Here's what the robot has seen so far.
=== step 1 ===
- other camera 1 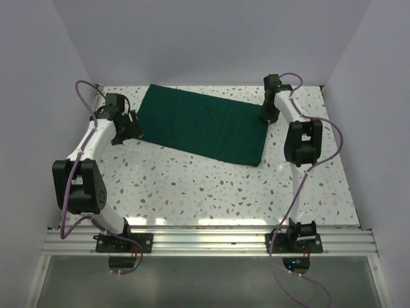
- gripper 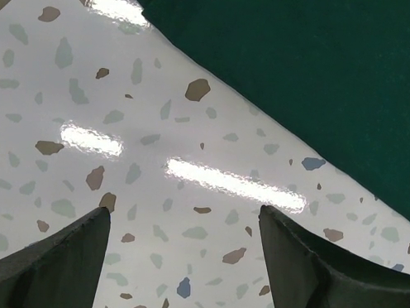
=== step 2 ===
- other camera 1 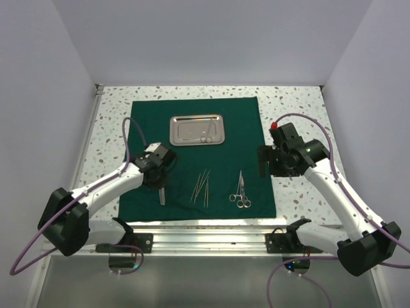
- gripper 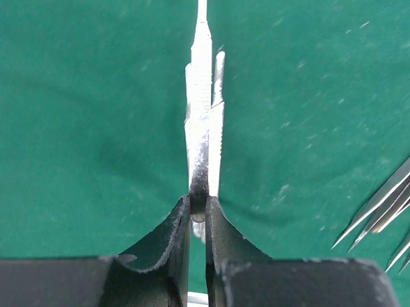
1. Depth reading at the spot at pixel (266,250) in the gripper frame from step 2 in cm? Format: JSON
{"result_cm": 21.5}
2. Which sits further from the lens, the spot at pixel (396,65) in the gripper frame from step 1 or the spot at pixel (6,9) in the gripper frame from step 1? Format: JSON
{"result": "spot at pixel (396,65) in the gripper frame from step 1"}
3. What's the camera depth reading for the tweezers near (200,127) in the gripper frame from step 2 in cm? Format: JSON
{"result_cm": 12.9}
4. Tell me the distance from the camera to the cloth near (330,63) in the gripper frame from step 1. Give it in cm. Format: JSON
{"result_cm": 23.4}
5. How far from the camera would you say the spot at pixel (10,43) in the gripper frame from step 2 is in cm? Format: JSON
{"result_cm": 16.0}
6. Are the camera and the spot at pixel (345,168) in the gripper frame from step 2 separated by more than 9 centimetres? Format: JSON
{"result": true}
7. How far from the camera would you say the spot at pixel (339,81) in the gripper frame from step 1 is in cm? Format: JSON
{"result_cm": 23.9}
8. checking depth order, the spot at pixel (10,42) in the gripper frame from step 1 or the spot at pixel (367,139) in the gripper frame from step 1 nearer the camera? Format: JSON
{"result": "spot at pixel (10,42) in the gripper frame from step 1"}
